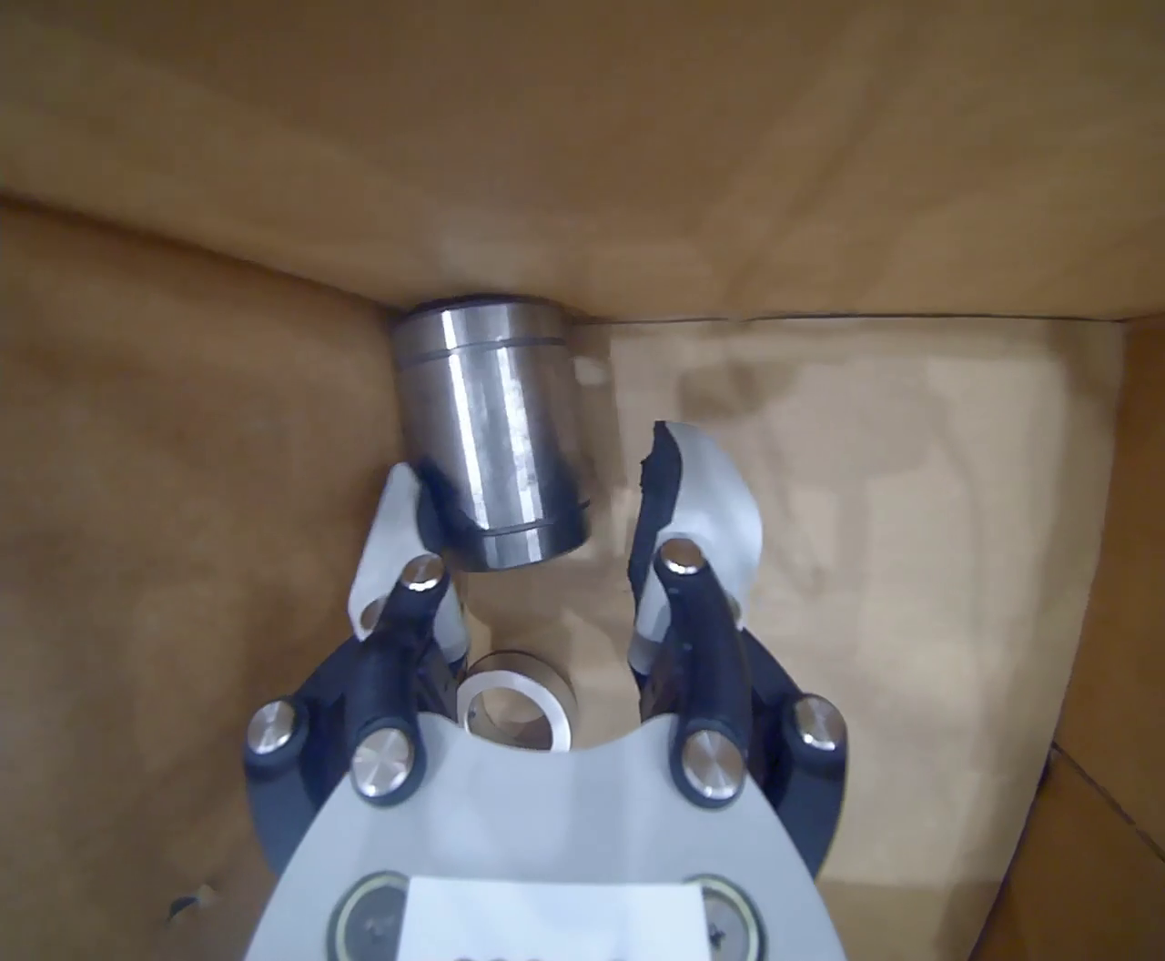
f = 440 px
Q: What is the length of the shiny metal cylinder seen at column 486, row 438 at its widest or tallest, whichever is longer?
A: around 6.7 centimeters
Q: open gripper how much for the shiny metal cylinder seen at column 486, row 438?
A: around 4.7 centimeters
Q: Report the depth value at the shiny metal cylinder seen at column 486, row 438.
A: around 10.7 centimeters
